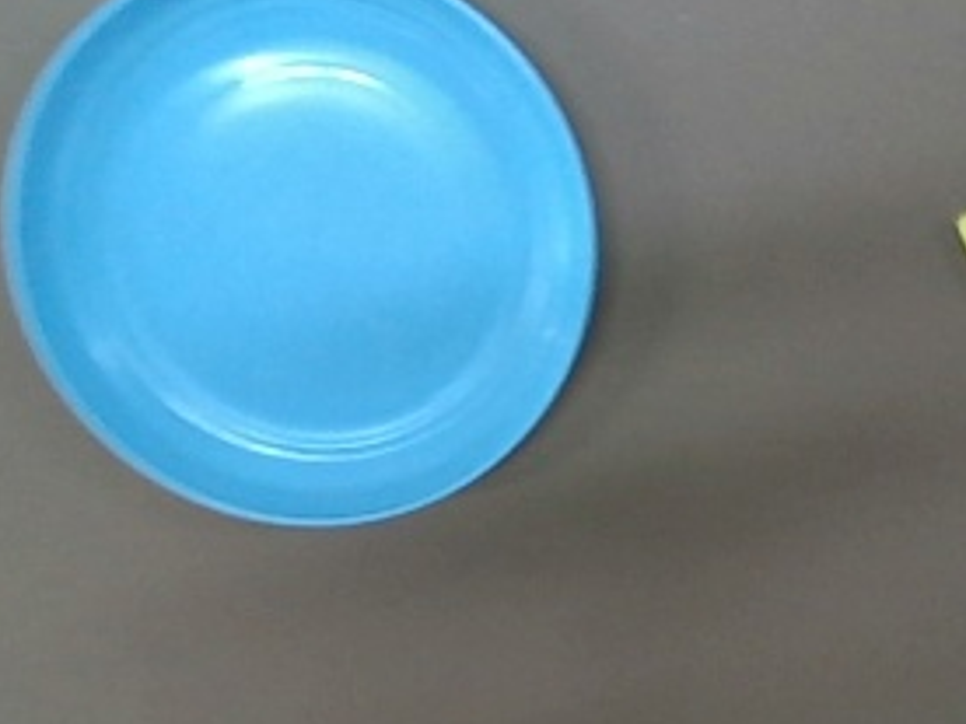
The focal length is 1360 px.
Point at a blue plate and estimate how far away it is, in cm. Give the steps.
Location: (302, 236)
Edge pixels: (86, 21), (512, 447)
Span in pixels = sqrt((512 - 86)^2 + (447 - 21)^2) = 602 px
Actual span ≈ 19.7 cm
Distance = focal length * actual span / span in pixels = 1360 * 19.7 / 602 = 44.5 cm
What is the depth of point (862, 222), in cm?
47.7
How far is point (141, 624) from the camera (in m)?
0.519
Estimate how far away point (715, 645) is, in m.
0.520
